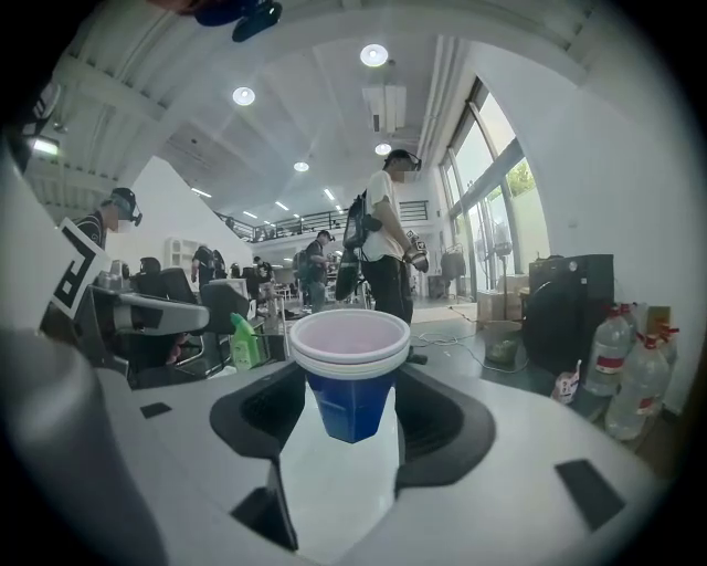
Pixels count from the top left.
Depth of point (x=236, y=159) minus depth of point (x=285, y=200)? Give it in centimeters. approx. -256 centimetres
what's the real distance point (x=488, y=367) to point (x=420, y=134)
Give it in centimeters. approx. 594 centimetres
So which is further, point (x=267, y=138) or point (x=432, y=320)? point (x=267, y=138)
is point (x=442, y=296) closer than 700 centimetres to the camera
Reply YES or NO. YES
